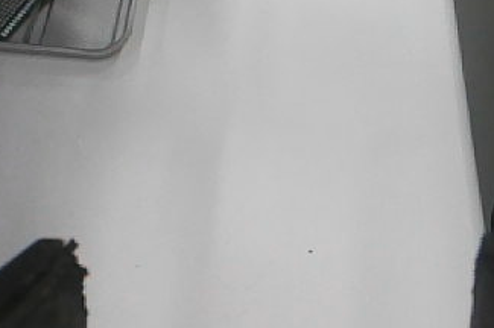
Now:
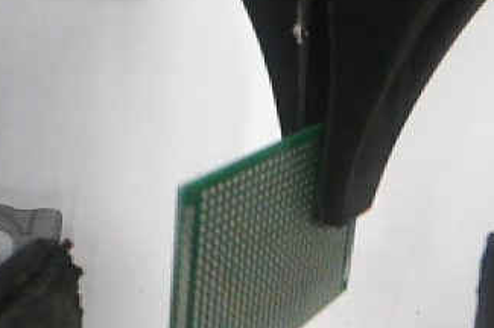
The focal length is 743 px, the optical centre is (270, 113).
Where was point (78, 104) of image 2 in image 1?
[28, 193]
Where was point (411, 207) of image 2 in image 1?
[350, 310]
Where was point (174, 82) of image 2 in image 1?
[125, 174]
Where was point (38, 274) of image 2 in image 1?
on the gripper
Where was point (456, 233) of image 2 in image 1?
out of view
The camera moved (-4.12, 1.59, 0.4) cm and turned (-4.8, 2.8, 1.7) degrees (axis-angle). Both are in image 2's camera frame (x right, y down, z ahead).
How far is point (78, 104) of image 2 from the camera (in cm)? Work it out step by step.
Same point in image 1: (28, 193)
Lens distortion: small
Without the rotation = (28, 193) rotated by (4.8, -2.8, -1.7) degrees = (-10, 139)
Shift in x = -10 - 78 = -88 px
Pixels from centre = -10 - 270 = -280 px
Depth = (focal length · move right - pixels from centre · move ahead) / shift = (743 · (-4.12) - (-280) · 0.4) / (-88) = (-3061.16 - (-112)) / (-88) = -2949.16 / (-88) = 33.5 cm
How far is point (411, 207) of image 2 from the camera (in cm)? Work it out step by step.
Same point in image 1: (350, 310)
Lens distortion: small
Without the rotation = (350, 310) rotated by (4.8, -2.8, -1.7) degrees = (317, 242)
Shift in x = 317 - 411 = -94 px
Pixels from centre = 317 - 270 = 47 px
Depth = (focal length · move right - pixels from centre · move ahead) / shift = (743 · (-4.12) - 47 · 0.4) / (-94) = (-3061.16 - 18.8) / (-94) = -3079.96 / (-94) = 32.8 cm
